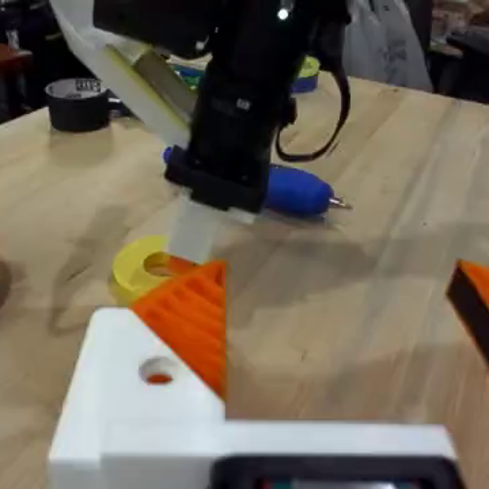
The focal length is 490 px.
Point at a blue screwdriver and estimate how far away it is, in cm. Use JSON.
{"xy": [302, 197], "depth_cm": 51.1}
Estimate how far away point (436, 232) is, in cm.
52.0
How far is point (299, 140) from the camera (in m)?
0.698
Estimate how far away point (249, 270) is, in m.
0.456
